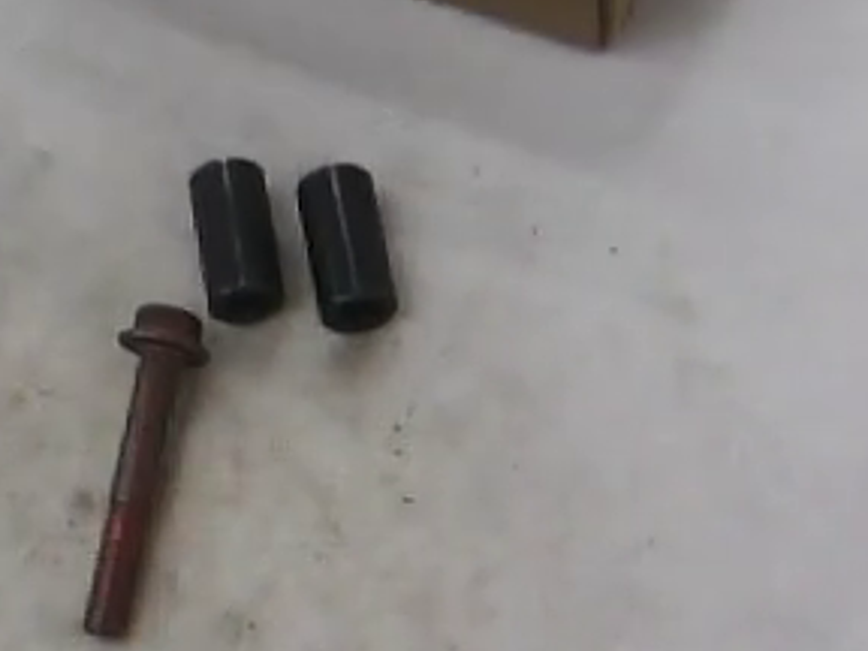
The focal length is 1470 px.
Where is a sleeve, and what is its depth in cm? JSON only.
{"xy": [239, 242], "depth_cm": 32.7}
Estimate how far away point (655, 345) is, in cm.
32.3
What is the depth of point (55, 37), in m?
0.369
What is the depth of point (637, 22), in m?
0.347
